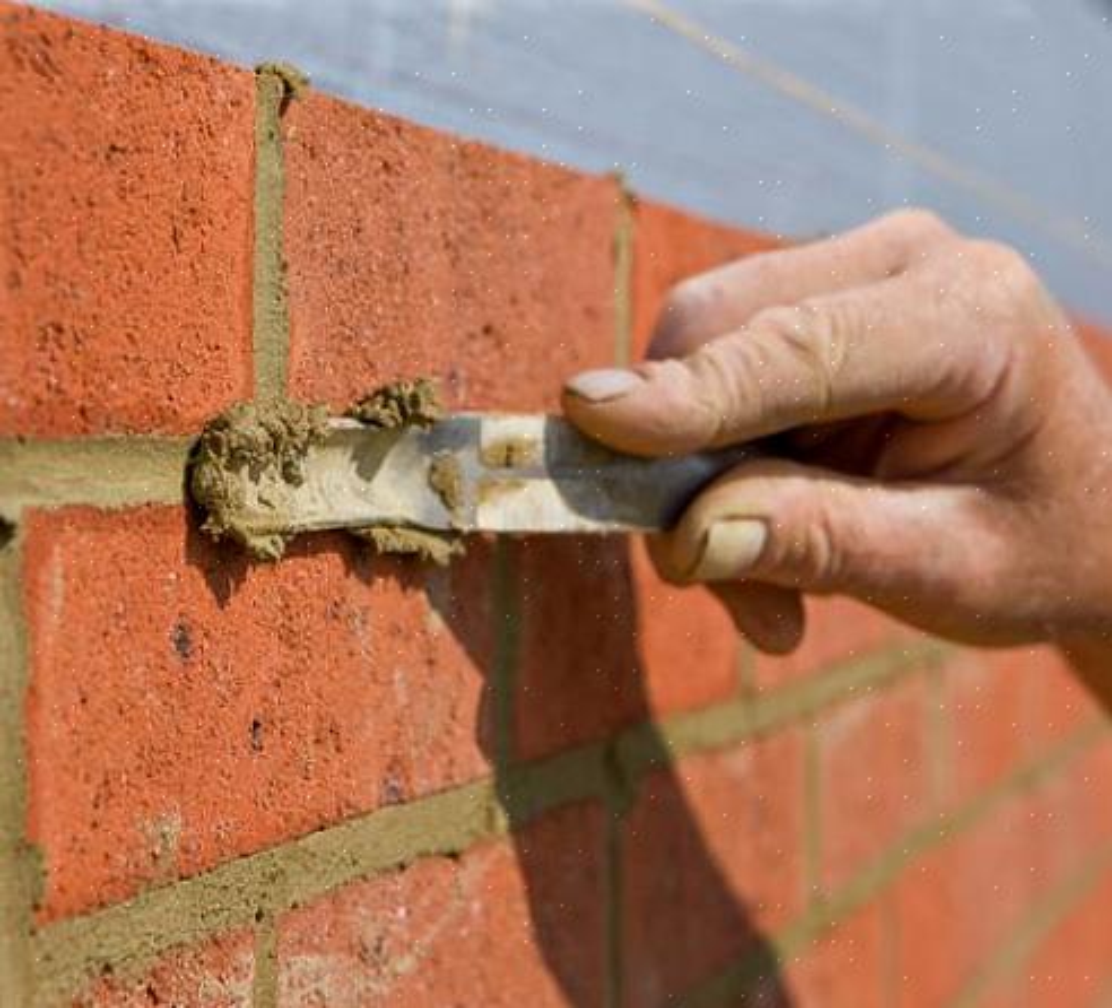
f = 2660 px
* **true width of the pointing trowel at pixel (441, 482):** 1.0 inches
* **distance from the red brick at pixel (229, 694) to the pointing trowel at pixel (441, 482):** 3.1 inches
